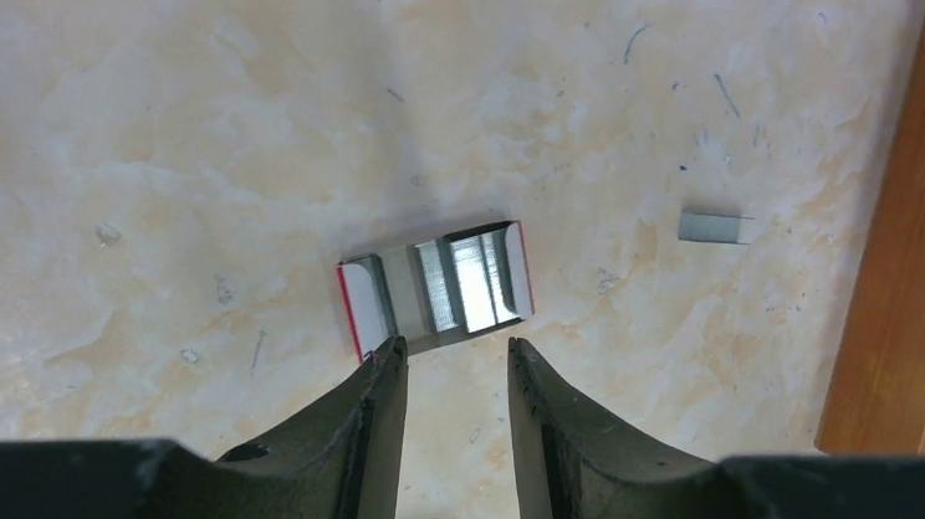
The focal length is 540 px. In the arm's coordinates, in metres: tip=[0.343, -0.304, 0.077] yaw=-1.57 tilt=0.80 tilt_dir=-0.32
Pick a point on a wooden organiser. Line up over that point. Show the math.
Wooden organiser: at (899, 401)
Spot straight below the gripper: (407, 315)
Gap right in the image: about 0.246 m
Gap up in the image: about -0.052 m
Image right, in the arm's axes = (cos(yaw), sin(yaw)) = (cos(-1.57), sin(-1.57)) = (0.001, -1.000)
Image up, in the arm's axes = (-sin(yaw), cos(yaw)) = (1.000, 0.001)
Move = gap right * image right + gap up * image up = 0.246 * (0.001, -1.000) + (-0.052) * (1.000, 0.001) = (-0.052, -0.246) m
Target = tip + move = (0.343, -0.304) + (-0.052, -0.246) = (0.291, -0.550) m
Distance to move = sqrt((-0.052)^2 + (-0.246)^2) = 0.251 m
Lined up already (within 0.02 m)? 0.251 >= 0.02, so no
